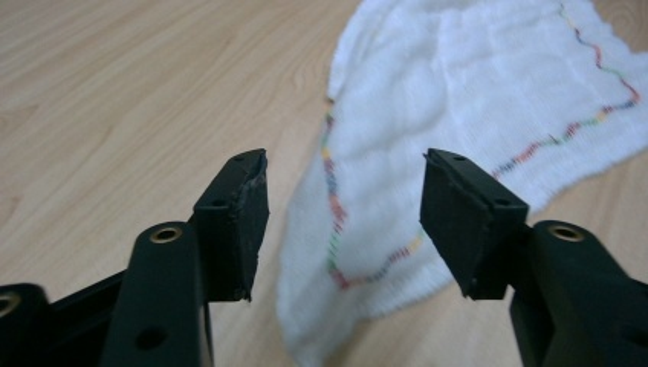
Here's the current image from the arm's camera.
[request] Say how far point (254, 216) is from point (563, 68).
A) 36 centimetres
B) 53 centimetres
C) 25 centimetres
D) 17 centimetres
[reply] C)
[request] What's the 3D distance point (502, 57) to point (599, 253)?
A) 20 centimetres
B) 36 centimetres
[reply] A)
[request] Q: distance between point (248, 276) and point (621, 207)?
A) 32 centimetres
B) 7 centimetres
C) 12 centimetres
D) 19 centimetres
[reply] D)
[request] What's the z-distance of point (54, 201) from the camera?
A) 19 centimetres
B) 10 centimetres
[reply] A)
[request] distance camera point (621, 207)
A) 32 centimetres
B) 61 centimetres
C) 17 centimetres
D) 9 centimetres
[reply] C)
